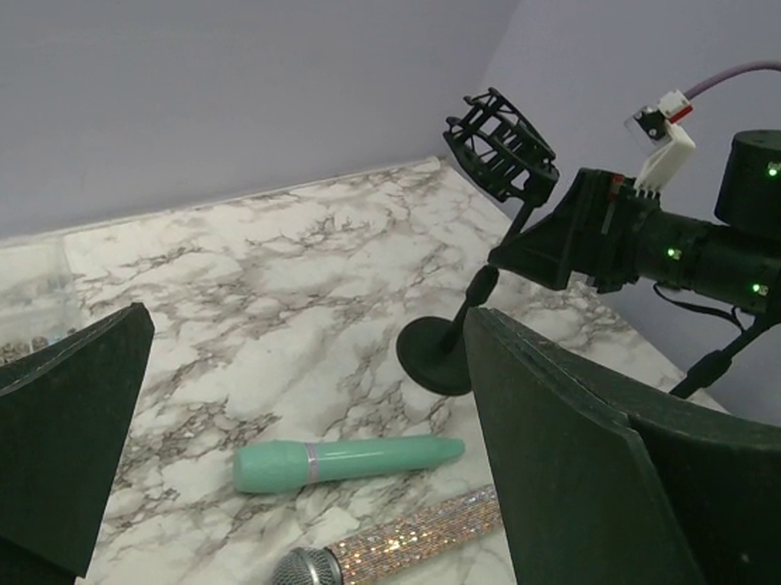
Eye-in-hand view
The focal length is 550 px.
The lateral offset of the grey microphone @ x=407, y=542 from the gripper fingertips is 6.8 centimetres right.
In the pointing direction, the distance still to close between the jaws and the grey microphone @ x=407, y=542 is 2.9 centimetres.
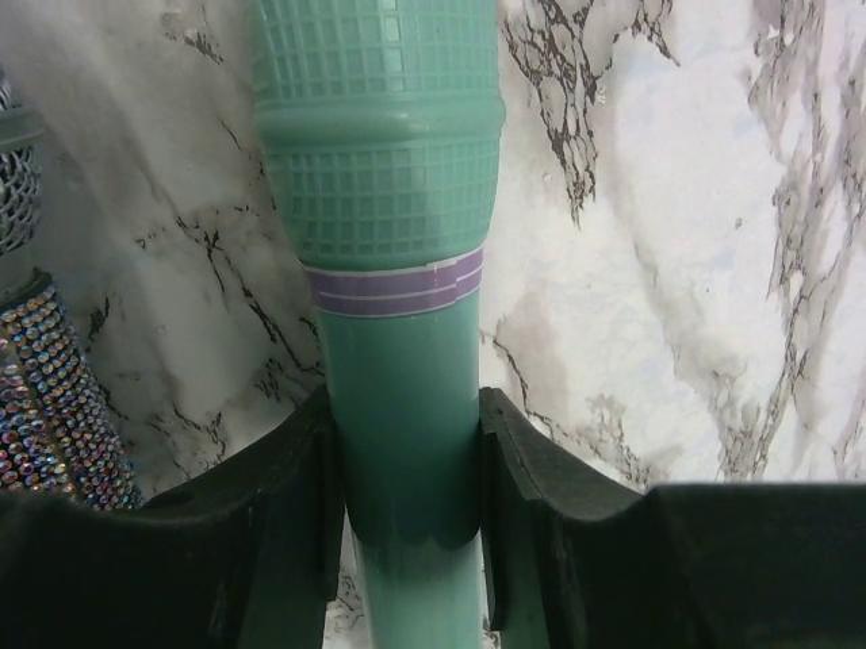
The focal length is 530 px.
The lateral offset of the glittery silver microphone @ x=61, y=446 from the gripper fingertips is 6.0 centimetres left.
